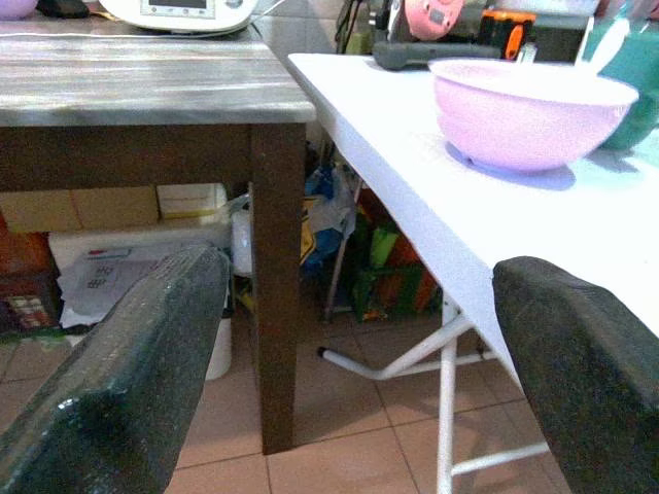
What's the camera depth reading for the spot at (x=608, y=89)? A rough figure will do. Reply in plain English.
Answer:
Approximately 32 cm.
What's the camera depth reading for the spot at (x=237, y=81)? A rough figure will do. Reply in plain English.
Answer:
Approximately 48 cm.
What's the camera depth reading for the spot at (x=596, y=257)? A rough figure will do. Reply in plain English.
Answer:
Approximately 22 cm.
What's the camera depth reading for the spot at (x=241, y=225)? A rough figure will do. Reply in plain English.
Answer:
Approximately 93 cm.
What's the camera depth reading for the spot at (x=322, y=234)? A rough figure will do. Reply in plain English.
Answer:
Approximately 84 cm.
